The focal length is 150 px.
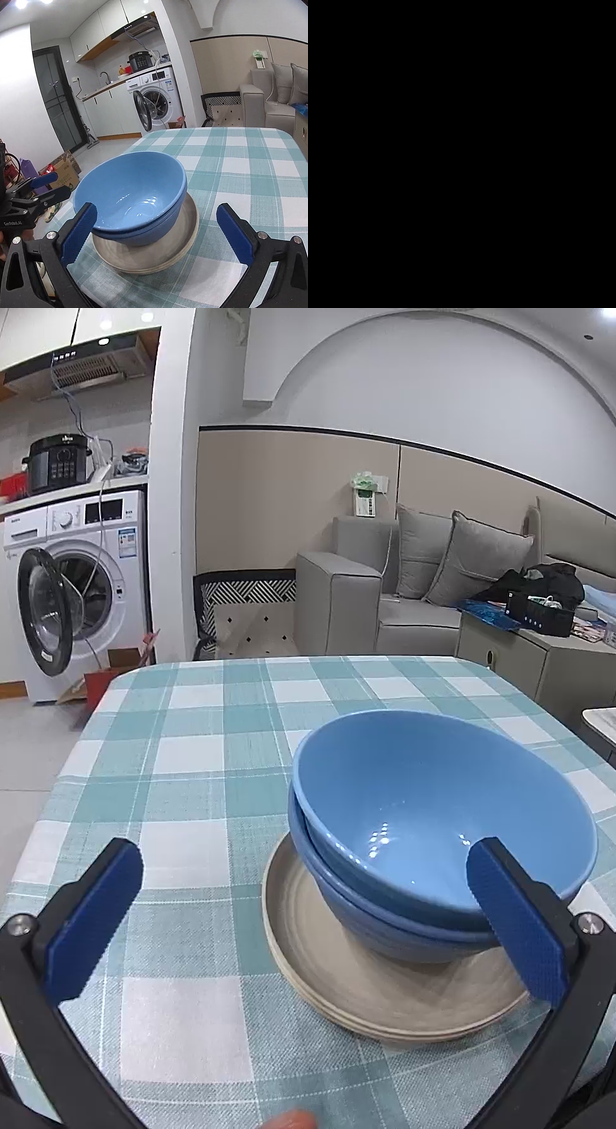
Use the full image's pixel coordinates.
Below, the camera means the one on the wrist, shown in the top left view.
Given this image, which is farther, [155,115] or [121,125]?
[121,125]

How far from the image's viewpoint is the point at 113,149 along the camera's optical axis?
202.6cm

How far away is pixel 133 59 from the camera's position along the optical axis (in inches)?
57.68

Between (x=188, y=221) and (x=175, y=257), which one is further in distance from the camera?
(x=188, y=221)

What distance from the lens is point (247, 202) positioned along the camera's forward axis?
0.230 meters

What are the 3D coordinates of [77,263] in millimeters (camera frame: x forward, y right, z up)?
(194, -153, -209)

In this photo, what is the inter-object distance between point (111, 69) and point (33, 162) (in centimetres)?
201.5

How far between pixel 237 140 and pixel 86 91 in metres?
2.708

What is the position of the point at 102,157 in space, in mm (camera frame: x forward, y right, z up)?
(1896, -705, -37)

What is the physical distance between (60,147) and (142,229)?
1770 mm

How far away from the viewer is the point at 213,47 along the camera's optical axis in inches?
52.39

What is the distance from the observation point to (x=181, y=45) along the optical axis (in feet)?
3.878

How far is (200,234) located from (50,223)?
15.90 inches

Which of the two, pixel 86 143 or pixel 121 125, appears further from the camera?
pixel 86 143

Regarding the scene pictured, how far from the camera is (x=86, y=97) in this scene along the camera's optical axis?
7.304ft

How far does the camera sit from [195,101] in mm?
1471

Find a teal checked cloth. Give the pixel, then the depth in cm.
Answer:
[244, 171], 30.9 cm

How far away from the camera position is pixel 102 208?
0.217 meters
